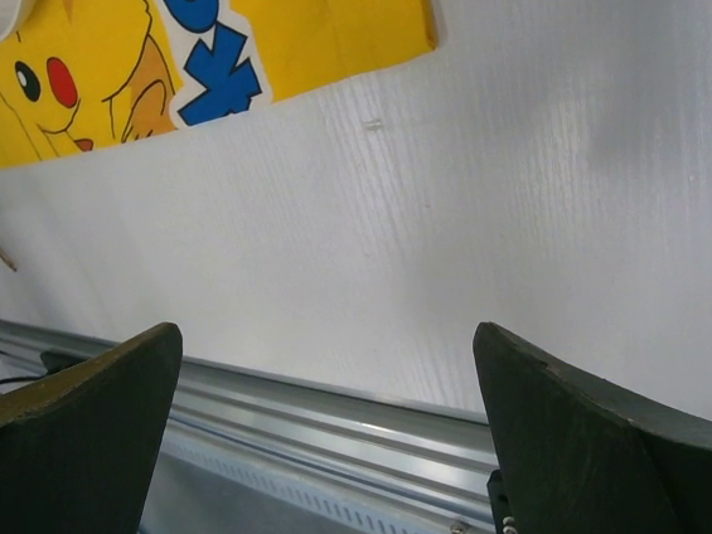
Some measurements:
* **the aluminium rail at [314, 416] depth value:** 38 centimetres
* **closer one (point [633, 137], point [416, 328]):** point [633, 137]
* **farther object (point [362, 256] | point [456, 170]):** point [362, 256]
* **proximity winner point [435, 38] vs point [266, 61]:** point [435, 38]
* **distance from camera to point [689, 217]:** 19 centimetres
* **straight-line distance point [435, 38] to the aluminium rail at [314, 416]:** 28 centimetres
